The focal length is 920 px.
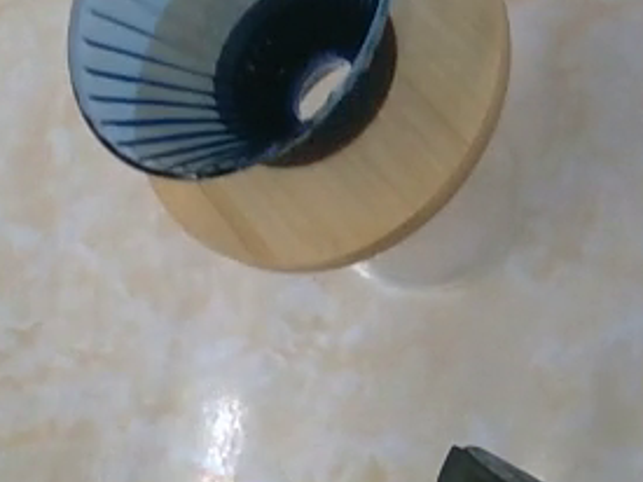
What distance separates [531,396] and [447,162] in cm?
15.4

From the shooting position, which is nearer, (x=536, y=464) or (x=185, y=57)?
(x=185, y=57)

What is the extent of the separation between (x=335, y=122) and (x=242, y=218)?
42mm

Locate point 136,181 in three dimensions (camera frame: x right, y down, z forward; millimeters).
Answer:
(-98, -32, 484)

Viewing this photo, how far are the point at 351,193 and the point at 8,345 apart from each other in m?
0.300

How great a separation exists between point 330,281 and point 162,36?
0.587ft

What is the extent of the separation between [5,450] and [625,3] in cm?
37.0

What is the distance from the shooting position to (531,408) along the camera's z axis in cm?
37.8

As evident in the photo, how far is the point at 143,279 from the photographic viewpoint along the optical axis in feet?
1.536

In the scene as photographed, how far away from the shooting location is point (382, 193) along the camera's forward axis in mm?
266

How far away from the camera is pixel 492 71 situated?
26.1 cm

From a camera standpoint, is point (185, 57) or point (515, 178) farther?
point (515, 178)

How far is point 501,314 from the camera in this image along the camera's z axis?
39.2 cm

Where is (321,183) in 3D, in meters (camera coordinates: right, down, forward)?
(-0.001, -0.016, 0.274)

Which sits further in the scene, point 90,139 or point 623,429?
point 90,139

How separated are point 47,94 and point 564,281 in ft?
1.006

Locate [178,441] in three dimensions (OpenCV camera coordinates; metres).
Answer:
(-0.070, 0.098, 0.439)

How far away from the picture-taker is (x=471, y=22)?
267mm

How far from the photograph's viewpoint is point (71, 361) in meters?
0.476

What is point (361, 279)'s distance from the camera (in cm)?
42.0

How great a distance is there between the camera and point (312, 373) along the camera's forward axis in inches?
16.51

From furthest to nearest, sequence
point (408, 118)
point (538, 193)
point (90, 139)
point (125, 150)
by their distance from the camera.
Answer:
point (90, 139), point (538, 193), point (408, 118), point (125, 150)

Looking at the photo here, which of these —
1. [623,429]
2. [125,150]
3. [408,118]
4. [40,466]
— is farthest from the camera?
[40,466]
